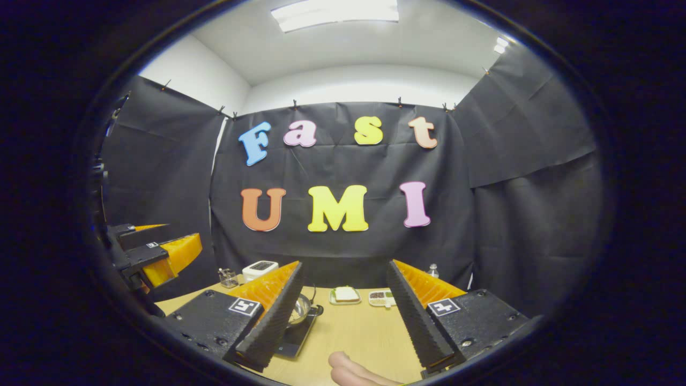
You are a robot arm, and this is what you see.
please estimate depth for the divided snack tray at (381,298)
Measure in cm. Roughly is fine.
That's 66 cm.

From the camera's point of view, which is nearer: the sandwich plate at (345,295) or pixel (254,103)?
Looks like the sandwich plate at (345,295).

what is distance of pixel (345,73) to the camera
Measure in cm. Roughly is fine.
Close to 152 cm.

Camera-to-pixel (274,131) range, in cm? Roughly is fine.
Looks like 112 cm.

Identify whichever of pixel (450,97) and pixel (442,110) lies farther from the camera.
I'd go with pixel (450,97).

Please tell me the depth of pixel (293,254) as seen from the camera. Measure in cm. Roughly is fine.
Depth: 98 cm.

